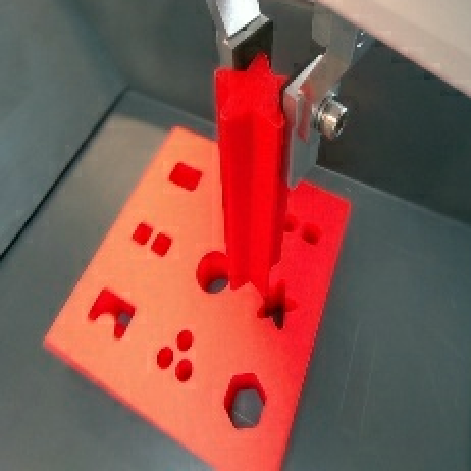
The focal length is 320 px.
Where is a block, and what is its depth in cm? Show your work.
Position in the image: (155, 319)
Edges: (99, 250), (310, 348)
Span in pixels = sqrt((310 - 99)^2 + (348 - 250)^2) = 233 px
Physical span: about 22.7 cm
Distance from the camera = focal length * physical span / span in pixels = 320 * 22.7 / 233 = 31.2 cm
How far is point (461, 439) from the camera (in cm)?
29.6
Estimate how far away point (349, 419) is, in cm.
30.6
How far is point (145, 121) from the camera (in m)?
0.484
